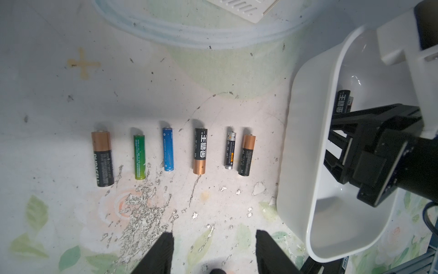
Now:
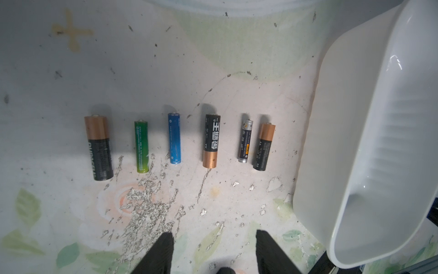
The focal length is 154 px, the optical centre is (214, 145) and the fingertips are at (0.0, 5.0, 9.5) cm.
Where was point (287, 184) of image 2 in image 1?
[270, 188]
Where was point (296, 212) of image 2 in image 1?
[280, 214]
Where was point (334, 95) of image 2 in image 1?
[302, 110]
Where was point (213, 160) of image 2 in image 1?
[202, 167]
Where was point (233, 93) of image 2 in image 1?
[218, 110]
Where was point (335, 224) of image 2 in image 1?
[308, 222]
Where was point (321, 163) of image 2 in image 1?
[295, 167]
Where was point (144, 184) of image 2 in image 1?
[141, 190]
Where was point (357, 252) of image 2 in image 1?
[334, 248]
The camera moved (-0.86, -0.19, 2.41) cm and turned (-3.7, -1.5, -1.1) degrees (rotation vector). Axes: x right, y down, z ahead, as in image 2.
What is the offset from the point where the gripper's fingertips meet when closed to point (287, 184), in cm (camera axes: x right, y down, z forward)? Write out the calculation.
In image 1: (270, 188)
Lens distortion: small
Without the rotation = (270, 188) rotated by (3.7, 1.5, 1.1) degrees = (273, 179)
Parallax in x = 273 - 287 = -14 px
Pixels from centre = 273 - 214 = 59 px
Depth = (focal length · move right - pixels from centre · move ahead) / parallax = (154 · (-0.86) - 59 · 2.41) / (-14) = (-132.44 - 142.19) / (-14) = -274.63 / (-14) = 19.6 cm
Right of the camera ≈ 9.3 cm
Down from the camera ≈ 4.6 cm
Offset = (right, down, depth) - fingertips = (9.3, 4.6, 19.6) - (0.0, 5.0, 9.5) = (9.3, -0.4, 10.1) cm
Would the fingertips close on that exact spot? no
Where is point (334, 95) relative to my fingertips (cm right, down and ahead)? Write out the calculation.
In image 1: (302, 110)
Lens distortion: small
Without the rotation = (302, 110) rotated by (3.7, 1.5, 1.1) degrees = (310, 101)
Parallax in x = 310 - 334 = -24 px
Pixels from centre = 310 - 214 = 96 px
Depth = (focal length · move right - pixels from centre · move ahead) / parallax = (154 · (-0.86) - 96 · 2.41) / (-24) = (-132.44 - 231.36) / (-24) = -363.8 / (-24) = 15.2 cm
Right of the camera ≈ 11.9 cm
Down from the camera ≈ -4.7 cm
Offset = (right, down, depth) - fingertips = (11.9, -4.7, 15.2) - (0.0, 5.0, 9.5) = (11.9, -9.7, 5.7) cm
Would the fingertips close on that exact spot? no
